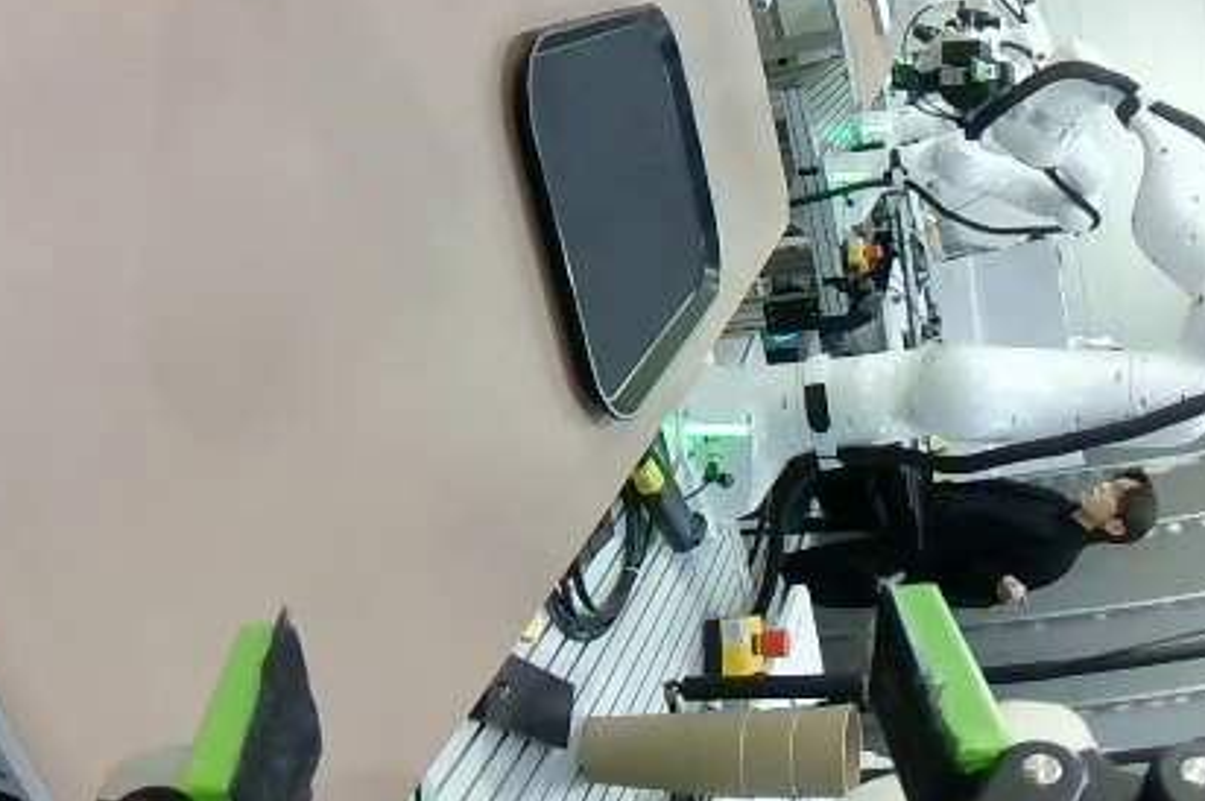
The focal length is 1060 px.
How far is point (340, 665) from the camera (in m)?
0.409
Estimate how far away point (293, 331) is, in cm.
41.5
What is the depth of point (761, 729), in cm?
85.8
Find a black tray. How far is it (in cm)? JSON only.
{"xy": [603, 100], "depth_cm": 75.9}
